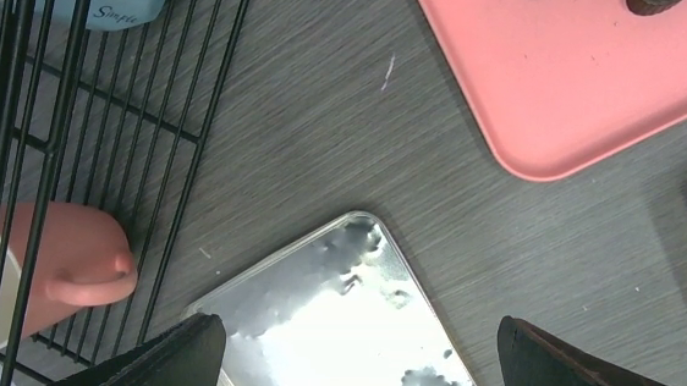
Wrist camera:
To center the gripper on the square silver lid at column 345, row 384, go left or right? left
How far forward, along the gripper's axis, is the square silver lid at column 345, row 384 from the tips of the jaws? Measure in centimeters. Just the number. 8
